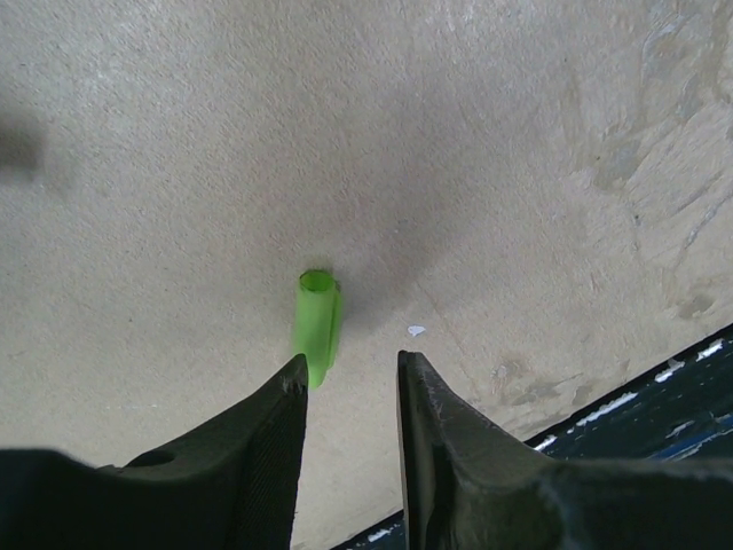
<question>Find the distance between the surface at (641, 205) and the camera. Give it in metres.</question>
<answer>0.148 metres, roughly.</answer>
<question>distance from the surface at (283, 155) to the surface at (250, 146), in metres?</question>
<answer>Looks like 0.008 metres.</answer>
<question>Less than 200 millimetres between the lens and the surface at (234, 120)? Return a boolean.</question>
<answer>true</answer>
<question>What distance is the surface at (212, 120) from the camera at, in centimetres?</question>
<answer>Somewhere near 11.7 centimetres.</answer>
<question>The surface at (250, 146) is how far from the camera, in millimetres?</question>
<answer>Maybe 122 millimetres.</answer>
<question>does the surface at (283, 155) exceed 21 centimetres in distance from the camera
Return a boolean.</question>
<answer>false</answer>
